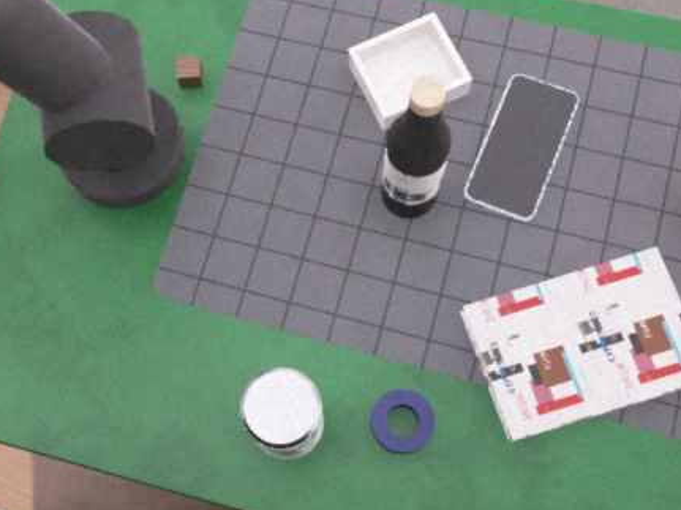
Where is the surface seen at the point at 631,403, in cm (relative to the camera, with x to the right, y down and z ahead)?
(28.1, 14.5, 92.4)

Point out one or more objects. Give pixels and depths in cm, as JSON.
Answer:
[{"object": "book", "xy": [585, 345], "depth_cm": 94.1}, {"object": "can", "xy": [283, 412], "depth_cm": 83.4}, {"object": "bottle", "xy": [416, 152], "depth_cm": 86.0}]

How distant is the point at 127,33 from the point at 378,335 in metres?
0.39

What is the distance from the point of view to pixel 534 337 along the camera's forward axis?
943 mm

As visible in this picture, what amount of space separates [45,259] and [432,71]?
0.48 m

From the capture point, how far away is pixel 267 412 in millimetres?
834

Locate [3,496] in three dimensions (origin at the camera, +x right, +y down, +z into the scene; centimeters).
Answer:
(-56.9, 40.9, 151.4)

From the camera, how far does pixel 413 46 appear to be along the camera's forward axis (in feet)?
3.50

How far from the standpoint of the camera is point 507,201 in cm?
100.4

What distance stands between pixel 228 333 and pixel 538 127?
0.40m

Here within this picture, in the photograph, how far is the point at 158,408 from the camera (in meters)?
0.94

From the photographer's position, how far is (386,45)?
3.446 feet

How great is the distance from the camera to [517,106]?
1038 mm

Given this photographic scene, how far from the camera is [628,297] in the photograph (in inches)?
37.64
